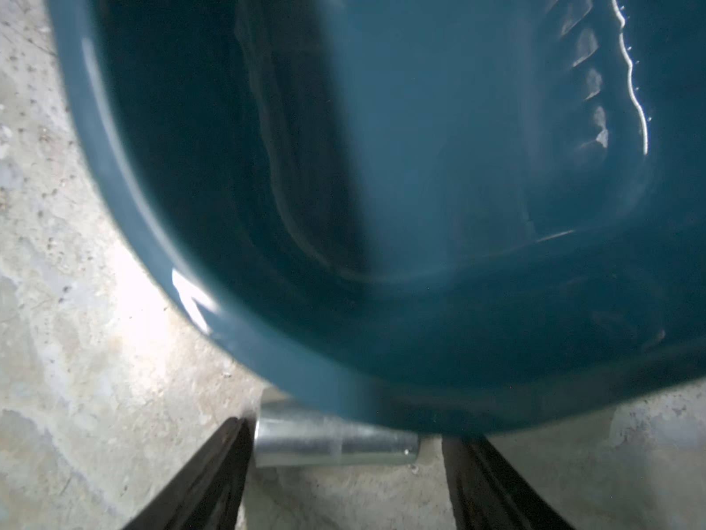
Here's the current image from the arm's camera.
Looking through the camera, the spot at pixel (26, 156) is about 9 cm away.
The spot at pixel (18, 310) is at a depth of 9 cm.
The Euclidean distance from the spot at pixel (22, 119) to the spot at pixel (26, 156) measures 1 cm.
The spot at pixel (557, 233) lies at roughly 11 cm from the camera.
The camera is separated from the spot at pixel (377, 138) by 10 cm.
The real-world distance between the spot at pixel (18, 310) and the spot at pixel (557, 233) is approximately 18 cm.
